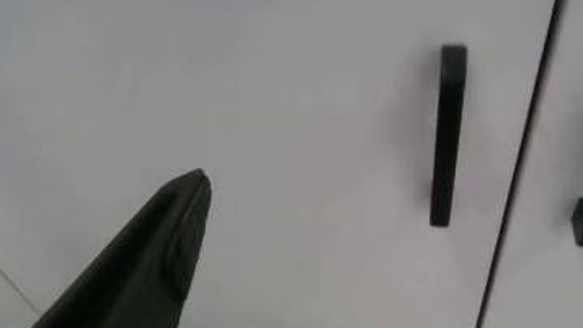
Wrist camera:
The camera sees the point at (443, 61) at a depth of 221 mm.
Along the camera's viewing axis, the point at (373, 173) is 282 mm out.
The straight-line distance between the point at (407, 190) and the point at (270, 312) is 178 mm.
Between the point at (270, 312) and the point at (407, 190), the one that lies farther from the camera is the point at (270, 312).
